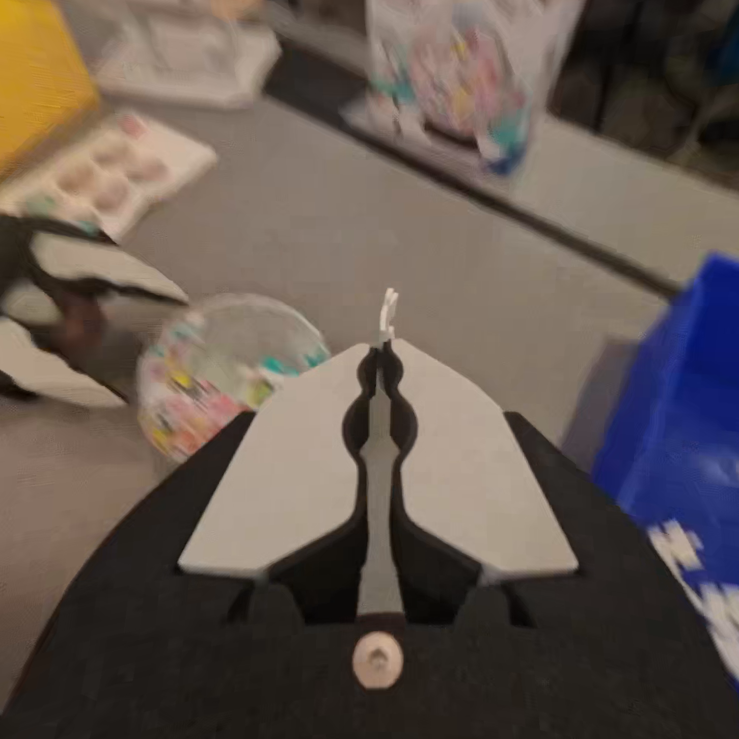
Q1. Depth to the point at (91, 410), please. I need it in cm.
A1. 36.1cm

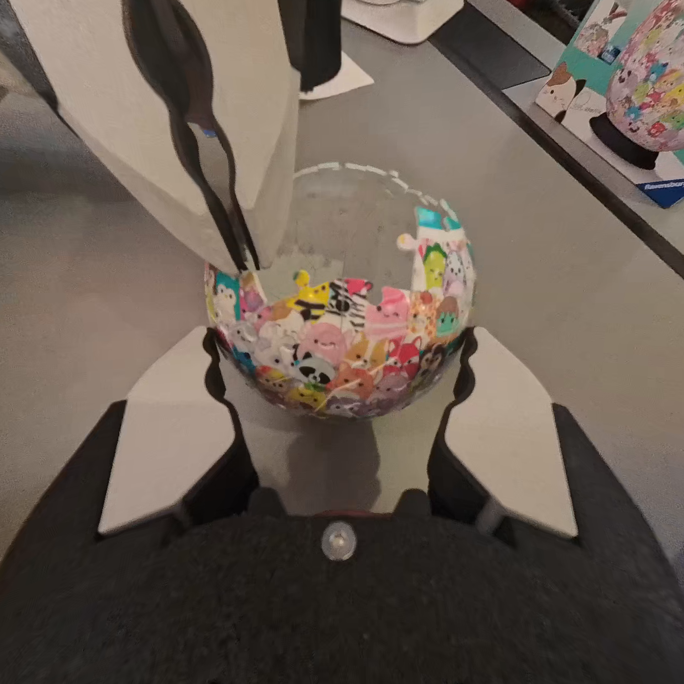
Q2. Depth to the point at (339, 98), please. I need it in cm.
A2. 32.6cm

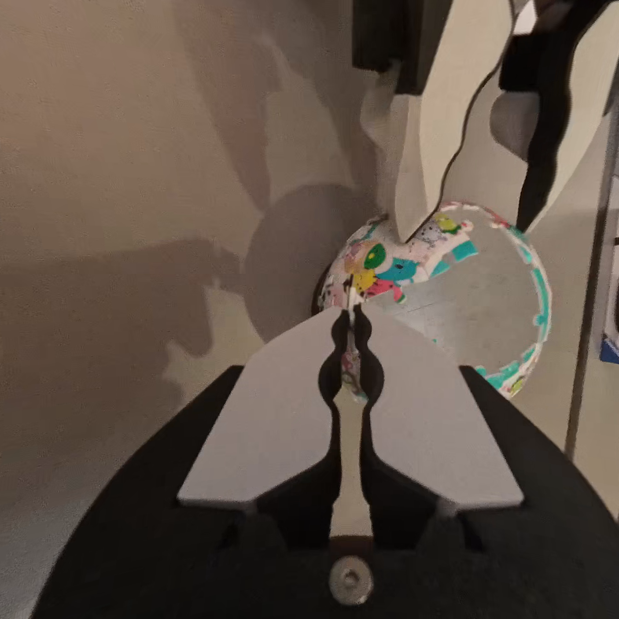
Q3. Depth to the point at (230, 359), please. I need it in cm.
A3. 23.1cm

